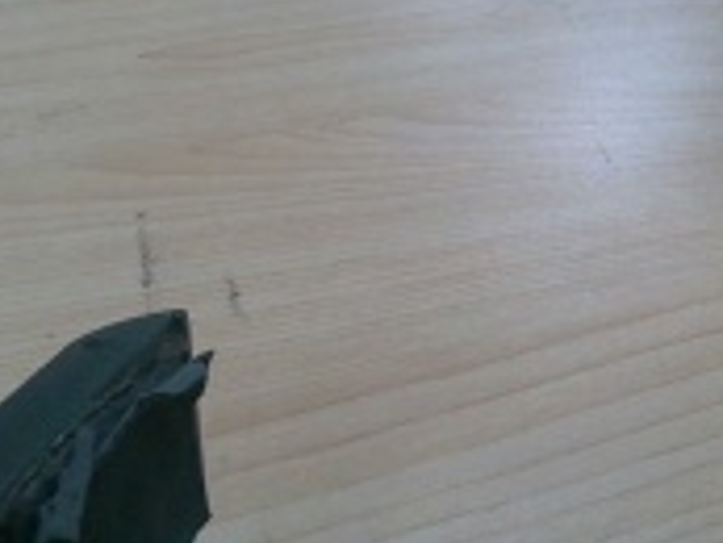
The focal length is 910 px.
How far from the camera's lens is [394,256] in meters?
0.248

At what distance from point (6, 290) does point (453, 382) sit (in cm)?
11.7

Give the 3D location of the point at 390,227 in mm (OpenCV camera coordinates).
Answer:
(9, -12, 257)

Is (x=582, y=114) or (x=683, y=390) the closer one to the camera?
(x=683, y=390)

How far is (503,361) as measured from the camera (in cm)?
22.2

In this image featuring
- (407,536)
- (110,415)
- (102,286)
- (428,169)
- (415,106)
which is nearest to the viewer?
(110,415)

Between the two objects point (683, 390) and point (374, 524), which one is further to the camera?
point (683, 390)

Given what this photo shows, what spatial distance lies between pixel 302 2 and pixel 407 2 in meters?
0.039

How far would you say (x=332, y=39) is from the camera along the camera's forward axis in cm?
32.8

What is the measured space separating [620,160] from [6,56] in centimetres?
20.6

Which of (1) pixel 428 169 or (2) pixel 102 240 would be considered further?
(1) pixel 428 169

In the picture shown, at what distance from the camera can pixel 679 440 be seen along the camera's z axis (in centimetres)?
20.4

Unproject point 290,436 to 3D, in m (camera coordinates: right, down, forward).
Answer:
(-0.016, 0.038, 0.208)

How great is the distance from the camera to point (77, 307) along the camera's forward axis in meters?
0.237

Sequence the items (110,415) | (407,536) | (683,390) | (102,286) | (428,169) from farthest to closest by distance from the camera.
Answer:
(428,169)
(102,286)
(683,390)
(407,536)
(110,415)

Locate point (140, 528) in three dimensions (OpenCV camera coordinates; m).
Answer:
(-0.020, 0.023, 0.083)

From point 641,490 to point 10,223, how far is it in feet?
0.594

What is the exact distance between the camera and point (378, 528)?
0.191 meters

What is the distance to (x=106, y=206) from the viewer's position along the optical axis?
264 millimetres

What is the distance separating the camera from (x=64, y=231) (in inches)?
10.10

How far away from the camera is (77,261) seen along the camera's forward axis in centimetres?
24.9

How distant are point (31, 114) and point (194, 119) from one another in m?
0.050

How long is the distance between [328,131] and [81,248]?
83 mm
